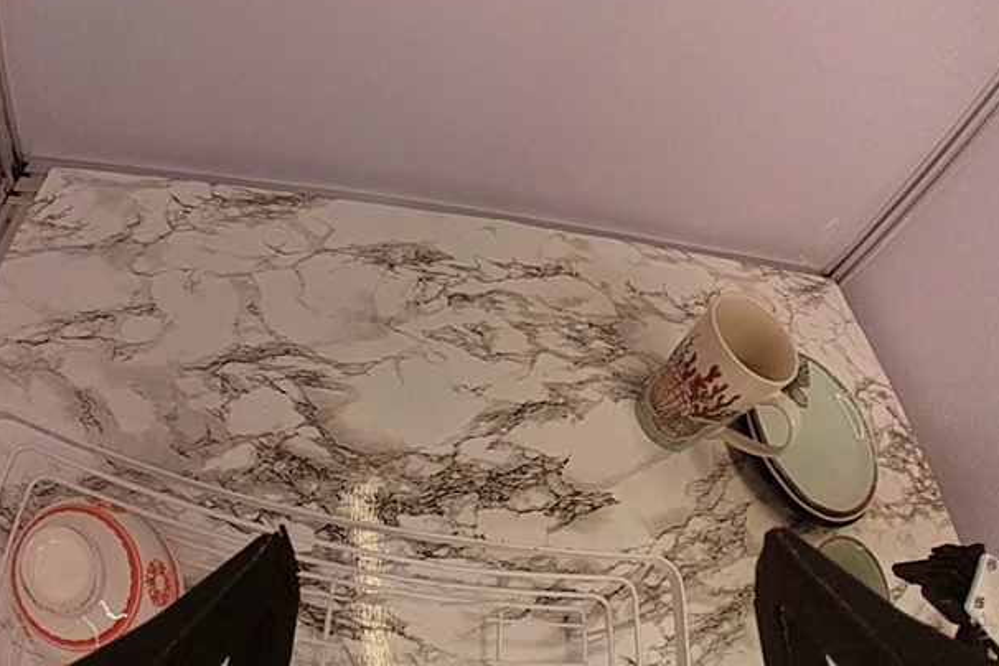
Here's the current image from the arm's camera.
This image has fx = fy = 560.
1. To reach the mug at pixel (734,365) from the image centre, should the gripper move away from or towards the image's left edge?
away from
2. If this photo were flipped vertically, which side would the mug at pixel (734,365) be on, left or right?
right
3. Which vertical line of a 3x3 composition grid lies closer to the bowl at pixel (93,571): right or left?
left
